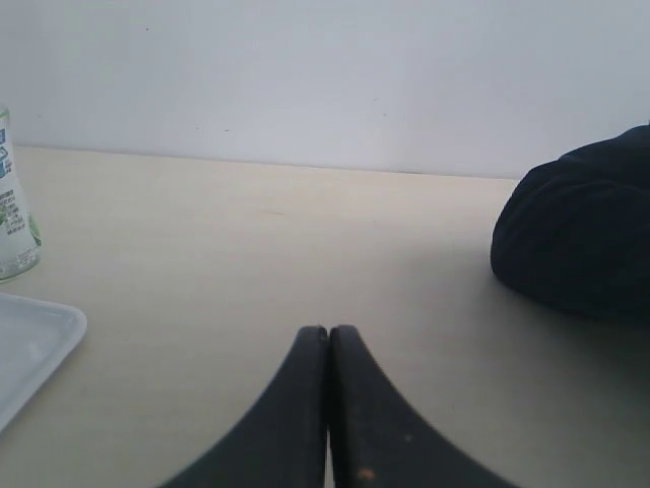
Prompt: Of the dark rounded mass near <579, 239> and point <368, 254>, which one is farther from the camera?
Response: The farther one is point <368, 254>.

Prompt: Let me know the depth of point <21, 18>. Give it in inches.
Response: The camera is 24.6 inches from point <21, 18>.

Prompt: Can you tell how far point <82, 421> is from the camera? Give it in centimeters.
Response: Roughly 32.0 centimeters from the viewpoint.

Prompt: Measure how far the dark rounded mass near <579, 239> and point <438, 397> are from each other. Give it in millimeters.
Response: Straight line: 174 millimeters.

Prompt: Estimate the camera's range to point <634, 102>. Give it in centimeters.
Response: 67.4 centimeters from the camera.

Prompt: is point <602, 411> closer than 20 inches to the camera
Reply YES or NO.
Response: YES

